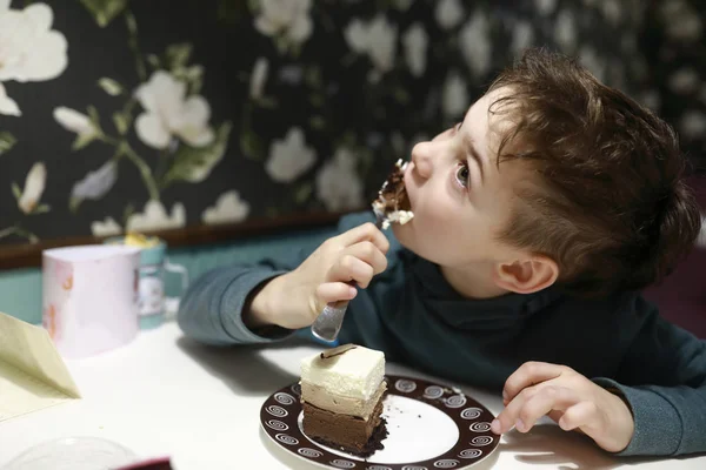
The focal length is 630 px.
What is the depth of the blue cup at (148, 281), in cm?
105.1
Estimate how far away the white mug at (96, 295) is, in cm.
91.6
